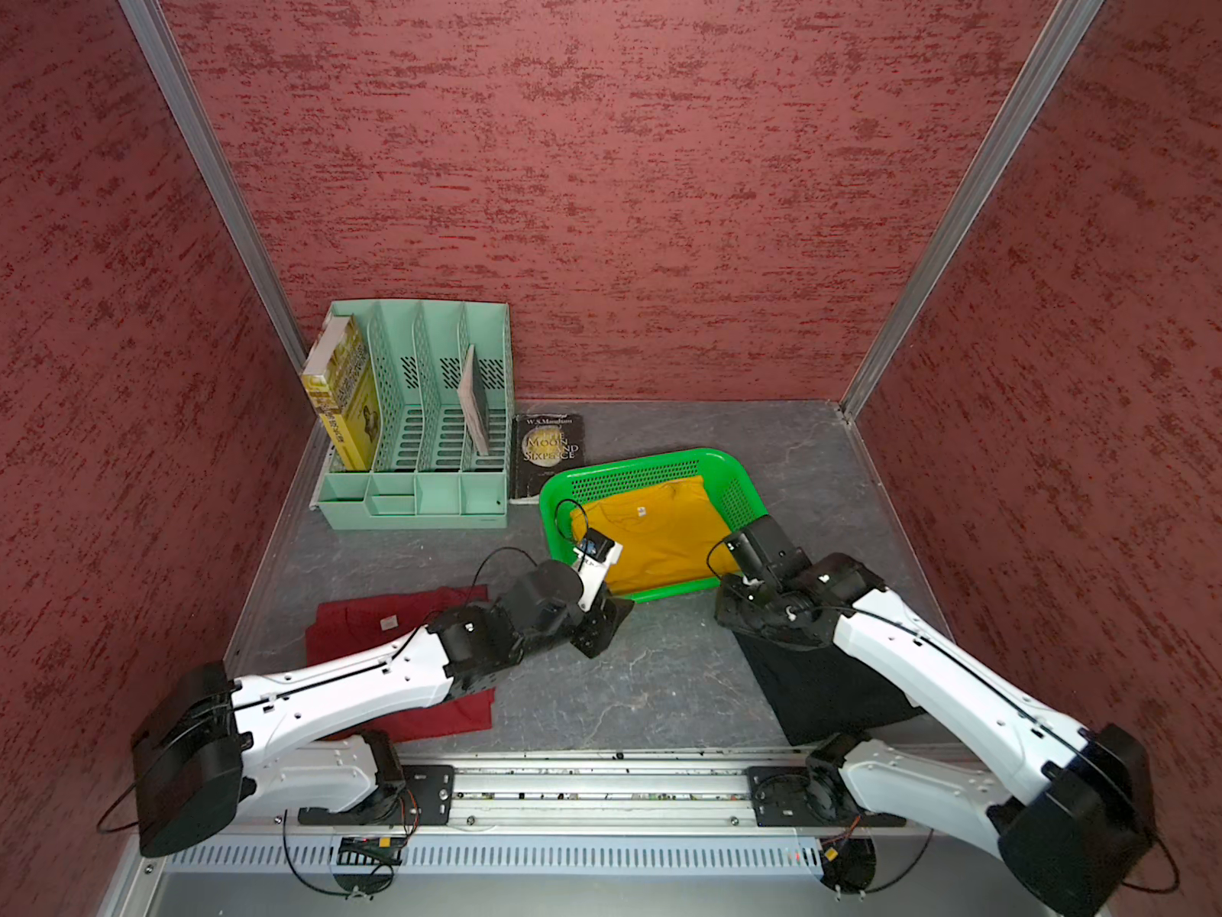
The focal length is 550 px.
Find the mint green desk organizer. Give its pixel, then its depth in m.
(441, 372), 1.153 m
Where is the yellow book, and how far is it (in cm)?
(339, 385), 94.6 cm
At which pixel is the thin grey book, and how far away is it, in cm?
(471, 390), 99.7 cm
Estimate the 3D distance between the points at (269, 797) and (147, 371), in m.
0.57
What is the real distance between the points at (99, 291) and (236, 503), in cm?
39.2
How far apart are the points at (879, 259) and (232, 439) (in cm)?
118.8
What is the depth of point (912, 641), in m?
0.50
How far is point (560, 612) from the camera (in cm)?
57.1
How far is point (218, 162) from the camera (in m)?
0.85
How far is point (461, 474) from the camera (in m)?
1.00
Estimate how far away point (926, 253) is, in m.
0.97
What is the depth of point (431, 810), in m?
0.74
